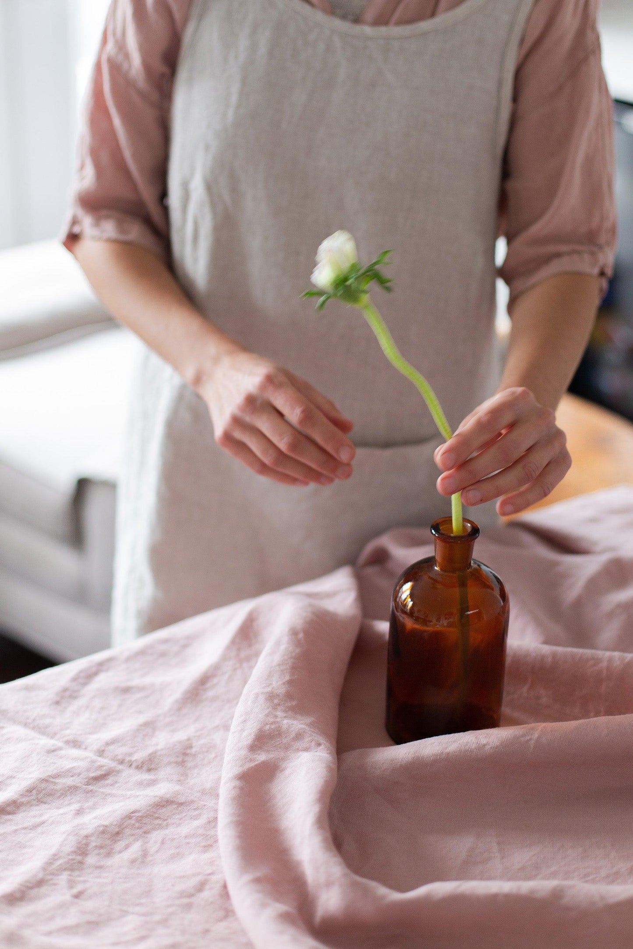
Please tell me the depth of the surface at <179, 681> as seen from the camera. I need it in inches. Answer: 41.3
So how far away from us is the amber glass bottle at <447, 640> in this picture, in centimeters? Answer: 94.0
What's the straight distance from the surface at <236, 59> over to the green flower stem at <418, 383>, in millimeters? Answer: 441
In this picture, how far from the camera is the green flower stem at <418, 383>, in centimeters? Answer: 91.3
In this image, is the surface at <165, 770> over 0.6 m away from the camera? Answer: Yep.
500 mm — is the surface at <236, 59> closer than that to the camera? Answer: Nope.
